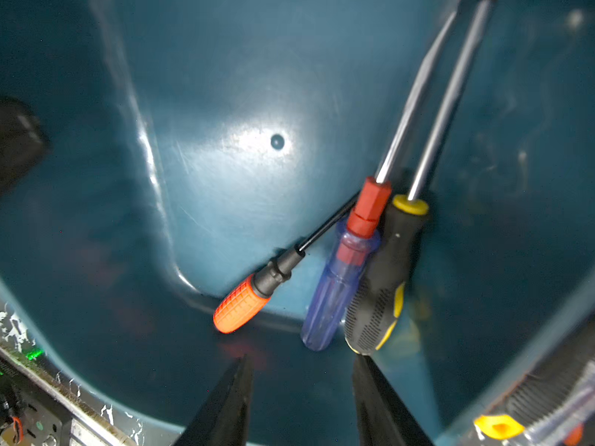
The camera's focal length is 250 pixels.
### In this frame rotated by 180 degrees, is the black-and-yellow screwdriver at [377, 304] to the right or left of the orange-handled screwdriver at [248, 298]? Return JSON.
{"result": "left"}

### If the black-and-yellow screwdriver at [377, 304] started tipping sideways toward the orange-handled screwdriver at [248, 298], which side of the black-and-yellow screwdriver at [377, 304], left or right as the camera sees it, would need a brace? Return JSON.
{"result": "left"}

